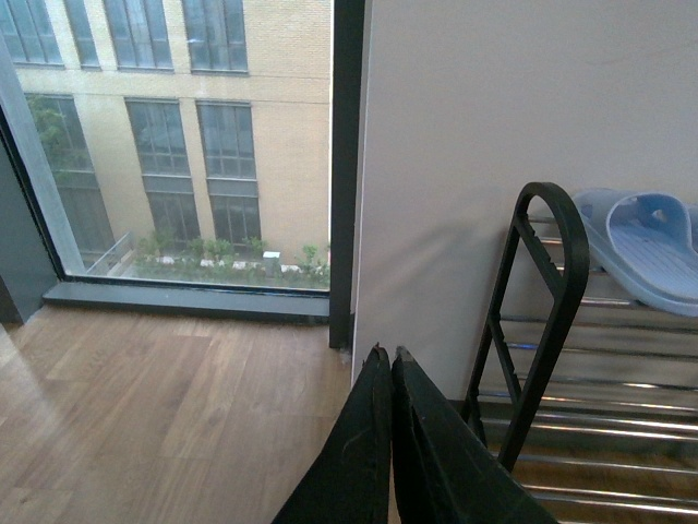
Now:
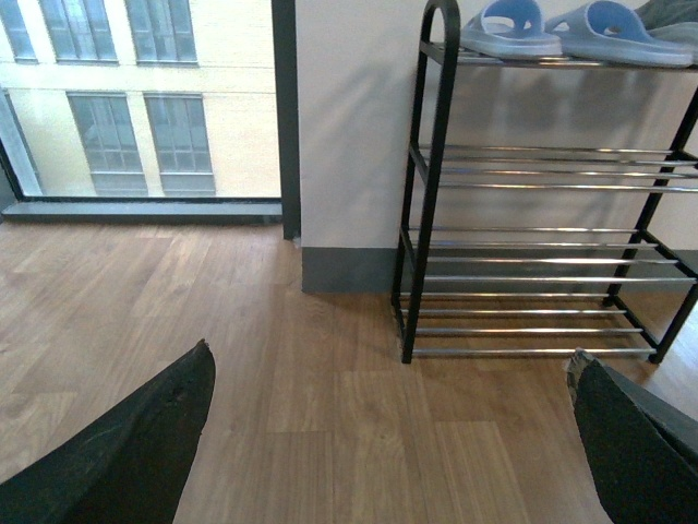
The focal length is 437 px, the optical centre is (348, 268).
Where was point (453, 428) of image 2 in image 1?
hidden
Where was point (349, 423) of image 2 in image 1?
hidden
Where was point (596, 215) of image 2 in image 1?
hidden
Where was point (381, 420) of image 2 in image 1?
hidden
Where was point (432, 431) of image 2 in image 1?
hidden
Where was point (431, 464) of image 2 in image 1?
hidden
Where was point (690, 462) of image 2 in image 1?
on the gripper
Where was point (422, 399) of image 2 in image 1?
hidden
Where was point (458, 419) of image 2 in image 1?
hidden
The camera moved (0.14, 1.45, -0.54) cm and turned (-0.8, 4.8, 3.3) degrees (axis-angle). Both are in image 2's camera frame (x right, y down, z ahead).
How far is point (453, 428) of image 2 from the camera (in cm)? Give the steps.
Match in image 1: hidden, so can't triangulate
Depth ≈ 67.8 cm
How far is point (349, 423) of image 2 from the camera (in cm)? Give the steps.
Match in image 1: hidden, so can't triangulate
Depth ≈ 68.7 cm
